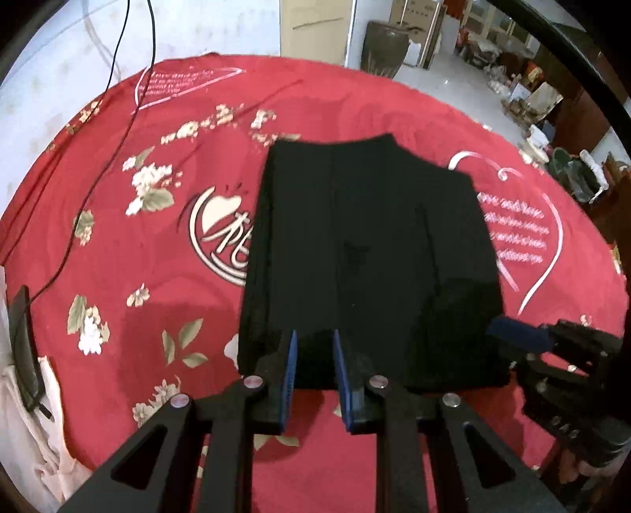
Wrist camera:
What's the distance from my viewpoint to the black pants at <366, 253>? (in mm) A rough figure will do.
165 millimeters
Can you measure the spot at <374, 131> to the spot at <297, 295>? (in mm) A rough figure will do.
210 millimeters
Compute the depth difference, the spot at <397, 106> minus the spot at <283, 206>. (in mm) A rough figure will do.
97 millimeters
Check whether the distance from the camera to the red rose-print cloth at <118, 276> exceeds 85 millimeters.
yes
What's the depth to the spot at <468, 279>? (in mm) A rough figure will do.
164 millimeters
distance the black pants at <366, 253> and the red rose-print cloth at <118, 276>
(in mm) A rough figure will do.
210 millimeters
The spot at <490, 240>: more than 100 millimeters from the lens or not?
yes
